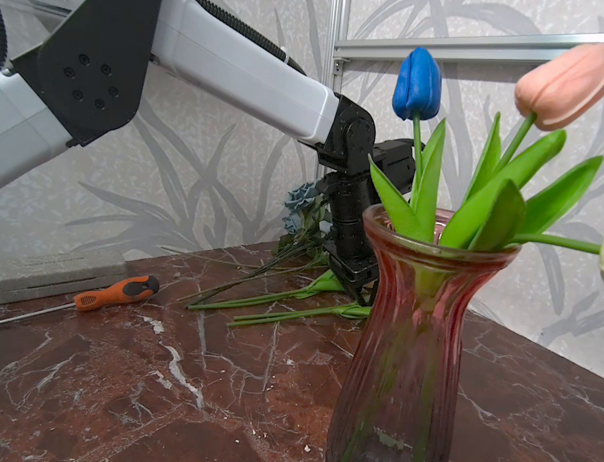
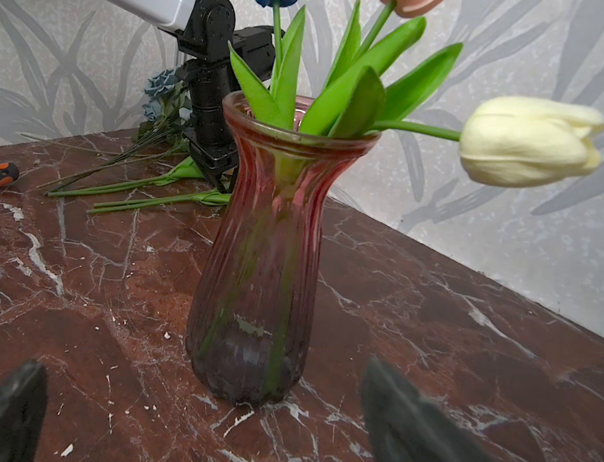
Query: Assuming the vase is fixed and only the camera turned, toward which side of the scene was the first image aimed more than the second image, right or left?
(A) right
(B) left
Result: B
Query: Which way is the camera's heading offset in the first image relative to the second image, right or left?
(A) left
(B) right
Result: A
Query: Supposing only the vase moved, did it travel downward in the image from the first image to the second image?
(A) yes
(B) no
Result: B
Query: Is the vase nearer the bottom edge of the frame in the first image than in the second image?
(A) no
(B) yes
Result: B
